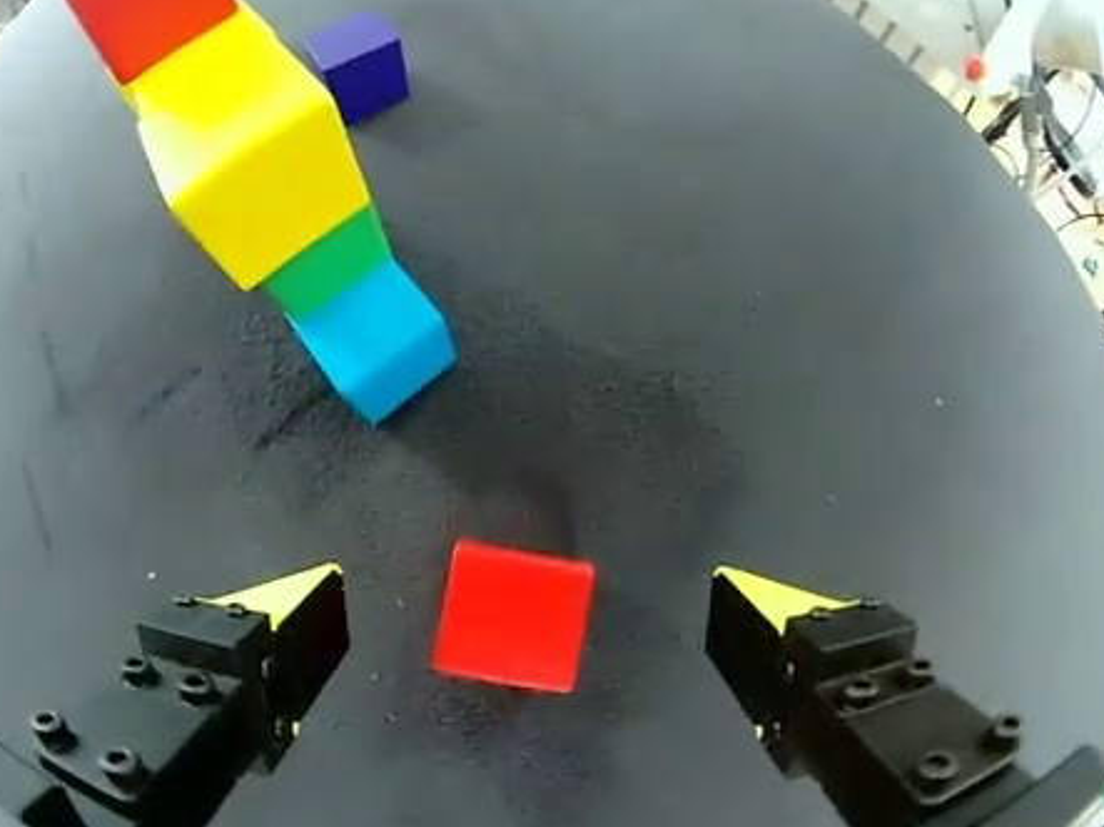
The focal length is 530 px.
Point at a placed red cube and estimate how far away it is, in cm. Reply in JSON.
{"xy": [165, 11], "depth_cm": 6.5}
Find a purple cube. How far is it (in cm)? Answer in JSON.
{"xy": [355, 53], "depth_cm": 15.2}
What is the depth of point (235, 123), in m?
0.067
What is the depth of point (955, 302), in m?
0.166
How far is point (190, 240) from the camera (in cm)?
16.3
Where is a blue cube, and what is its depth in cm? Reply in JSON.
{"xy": [382, 340], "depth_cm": 12.1}
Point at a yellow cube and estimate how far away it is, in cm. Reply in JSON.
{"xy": [242, 133], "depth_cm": 6.7}
